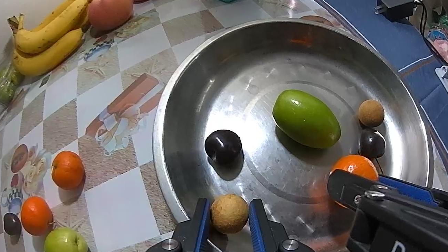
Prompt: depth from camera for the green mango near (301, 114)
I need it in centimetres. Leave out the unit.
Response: 14.3

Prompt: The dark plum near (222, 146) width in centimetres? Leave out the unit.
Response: 2.6

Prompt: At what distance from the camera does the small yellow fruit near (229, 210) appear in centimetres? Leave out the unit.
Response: 11.8

